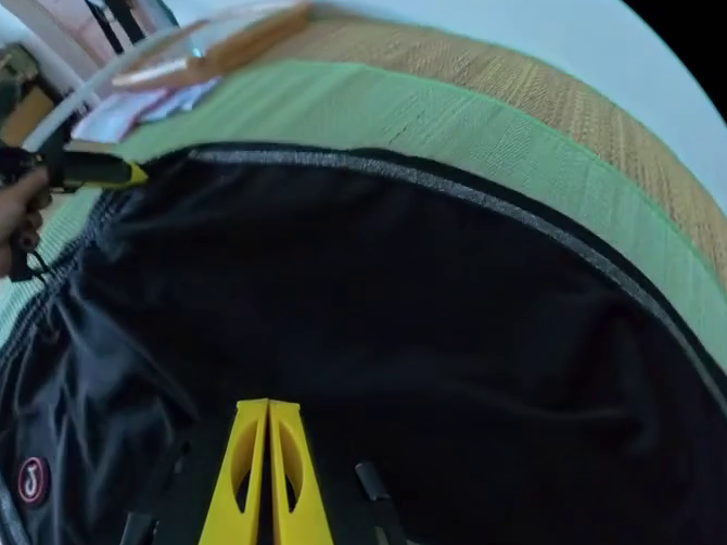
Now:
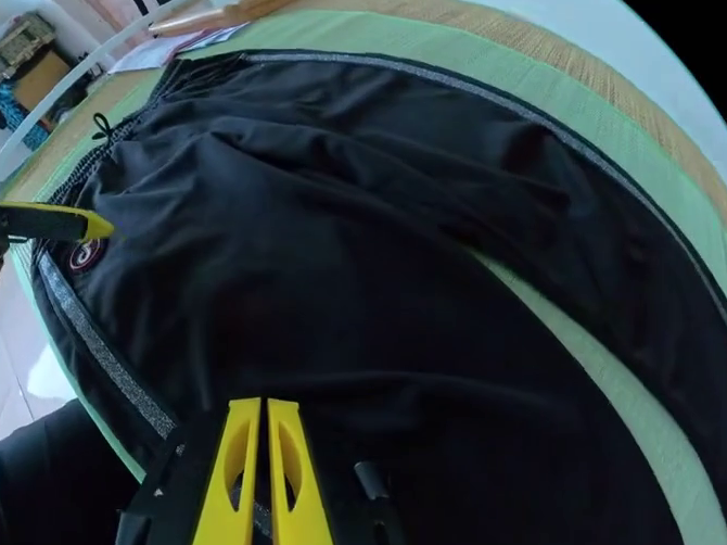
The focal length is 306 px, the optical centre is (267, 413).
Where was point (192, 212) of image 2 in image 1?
[130, 497]
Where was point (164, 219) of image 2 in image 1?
[102, 492]
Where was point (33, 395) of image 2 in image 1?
hidden
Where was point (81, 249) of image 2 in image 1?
[28, 476]
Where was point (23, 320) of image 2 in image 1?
hidden
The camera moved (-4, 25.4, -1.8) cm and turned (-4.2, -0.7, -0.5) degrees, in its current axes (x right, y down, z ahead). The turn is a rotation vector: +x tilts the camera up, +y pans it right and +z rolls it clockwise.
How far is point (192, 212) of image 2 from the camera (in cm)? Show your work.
In image 1: (130, 497)
Lens distortion: too large to triangulate
Depth by eye ≈ 26.6 cm
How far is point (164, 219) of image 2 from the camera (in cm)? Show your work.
In image 1: (102, 492)
Lens distortion: too large to triangulate
Depth by eye ≈ 27.5 cm
